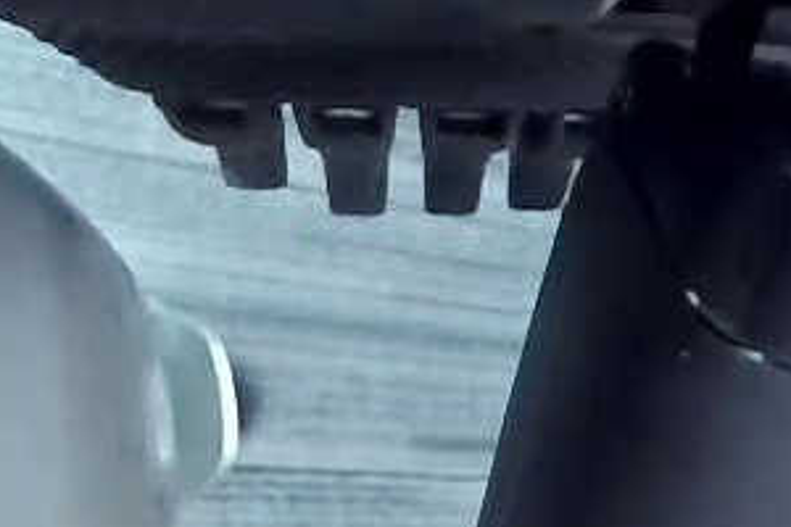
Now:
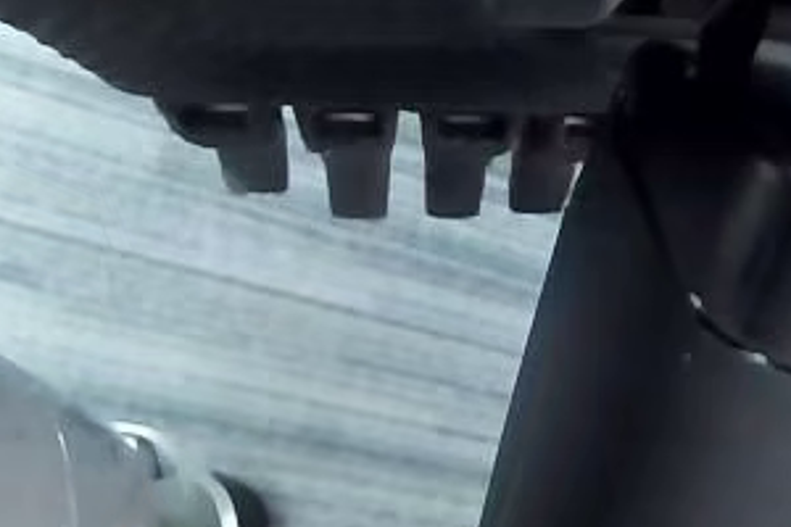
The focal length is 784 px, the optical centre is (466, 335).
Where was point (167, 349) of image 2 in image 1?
[122, 236]
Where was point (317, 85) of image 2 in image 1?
on the gripper
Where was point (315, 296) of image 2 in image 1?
hidden
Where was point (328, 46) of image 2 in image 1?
on the gripper
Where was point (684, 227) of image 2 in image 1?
on the gripper
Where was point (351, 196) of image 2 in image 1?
on the gripper
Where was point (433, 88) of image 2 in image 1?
on the gripper
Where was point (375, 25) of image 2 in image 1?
on the gripper
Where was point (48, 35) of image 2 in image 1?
on the gripper
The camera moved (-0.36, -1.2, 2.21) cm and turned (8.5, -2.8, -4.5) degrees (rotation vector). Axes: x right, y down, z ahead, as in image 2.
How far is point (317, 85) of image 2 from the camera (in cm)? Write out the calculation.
Same point in image 1: it moves with the camera, so can't triangulate
Depth by eye ≈ 8.6 cm
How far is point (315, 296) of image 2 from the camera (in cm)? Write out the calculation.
Same point in image 1: hidden, so can't triangulate
Depth by eye ≈ 51.3 cm
